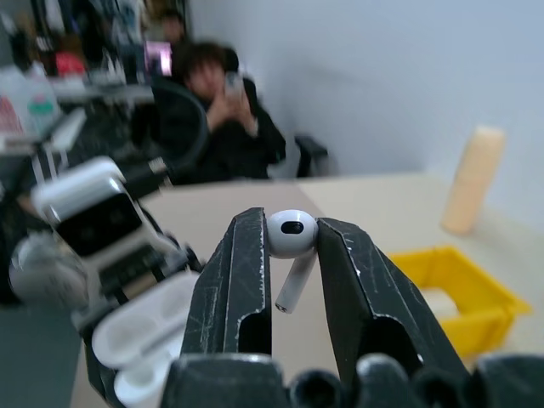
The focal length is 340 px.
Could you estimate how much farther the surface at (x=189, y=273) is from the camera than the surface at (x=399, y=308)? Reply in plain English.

The distance from the camera to the surface at (x=189, y=273) exceeds that to the surface at (x=399, y=308) by 138 millimetres.

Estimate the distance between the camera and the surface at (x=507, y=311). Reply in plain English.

The surface at (x=507, y=311) lies at roughly 330 millimetres from the camera.

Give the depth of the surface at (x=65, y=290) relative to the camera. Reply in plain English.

The photo places the surface at (x=65, y=290) at a depth of 243 millimetres.

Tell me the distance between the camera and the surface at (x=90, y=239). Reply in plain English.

The surface at (x=90, y=239) sits 178 millimetres from the camera.

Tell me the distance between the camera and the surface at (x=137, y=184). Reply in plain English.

From where the picture was taken, the surface at (x=137, y=184) is about 190 millimetres away.

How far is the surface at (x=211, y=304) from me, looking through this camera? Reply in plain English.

The photo places the surface at (x=211, y=304) at a depth of 60 millimetres.

